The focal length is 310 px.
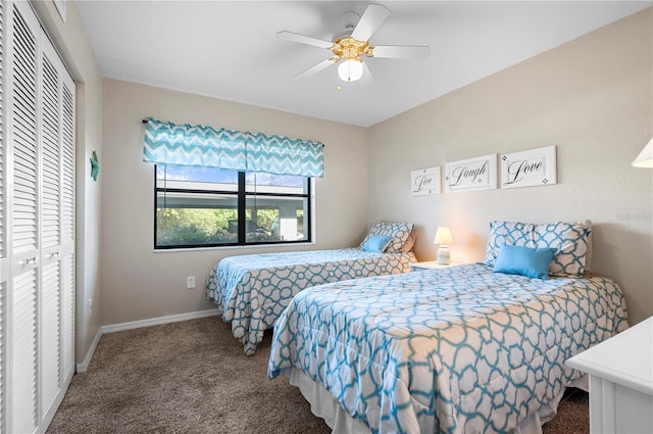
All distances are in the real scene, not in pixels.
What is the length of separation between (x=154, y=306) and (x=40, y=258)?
6.11ft

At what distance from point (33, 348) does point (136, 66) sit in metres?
2.43

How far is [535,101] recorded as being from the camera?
2711 millimetres

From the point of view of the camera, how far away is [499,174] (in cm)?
298

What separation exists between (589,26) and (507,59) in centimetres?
57

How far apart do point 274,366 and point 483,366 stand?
111 centimetres

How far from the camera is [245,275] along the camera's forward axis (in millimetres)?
2604

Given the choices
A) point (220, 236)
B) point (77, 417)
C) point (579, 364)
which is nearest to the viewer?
point (579, 364)

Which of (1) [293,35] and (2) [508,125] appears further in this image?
(2) [508,125]

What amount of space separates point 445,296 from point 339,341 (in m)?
0.67

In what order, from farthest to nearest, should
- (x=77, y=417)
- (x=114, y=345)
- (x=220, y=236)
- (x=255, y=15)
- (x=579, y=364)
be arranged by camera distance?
(x=220, y=236) > (x=114, y=345) > (x=255, y=15) > (x=77, y=417) > (x=579, y=364)

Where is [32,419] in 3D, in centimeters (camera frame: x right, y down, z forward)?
(-135, 93, 141)

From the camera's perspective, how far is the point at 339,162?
14.4ft

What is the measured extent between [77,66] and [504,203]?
11.7 ft

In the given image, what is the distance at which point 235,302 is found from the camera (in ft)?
8.61

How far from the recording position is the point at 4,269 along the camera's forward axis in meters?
1.17

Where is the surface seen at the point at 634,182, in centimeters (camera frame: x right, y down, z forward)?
(216, -24, 216)

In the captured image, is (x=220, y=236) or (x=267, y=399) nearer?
(x=267, y=399)

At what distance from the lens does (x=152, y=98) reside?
3.20m

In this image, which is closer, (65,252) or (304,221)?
(65,252)

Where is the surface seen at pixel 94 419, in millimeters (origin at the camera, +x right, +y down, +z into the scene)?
(-1285, 1118, 1700)

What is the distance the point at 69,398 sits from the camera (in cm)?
187

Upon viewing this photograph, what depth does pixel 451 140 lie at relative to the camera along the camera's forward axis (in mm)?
3432
